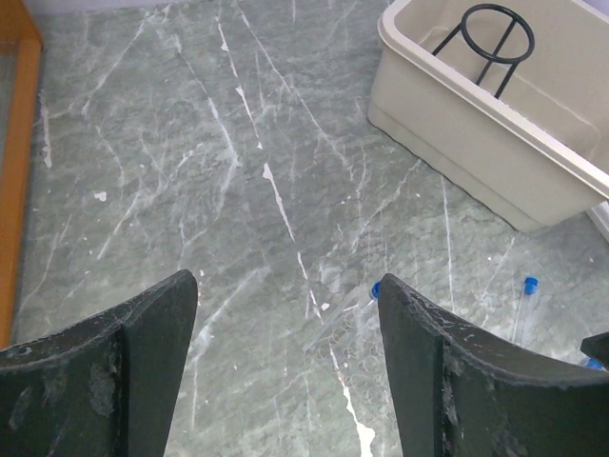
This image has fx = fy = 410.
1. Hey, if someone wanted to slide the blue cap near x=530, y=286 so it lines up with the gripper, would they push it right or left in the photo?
Left
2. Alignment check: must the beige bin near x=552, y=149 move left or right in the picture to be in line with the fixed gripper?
Left
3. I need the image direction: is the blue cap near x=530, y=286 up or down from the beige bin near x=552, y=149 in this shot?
Down
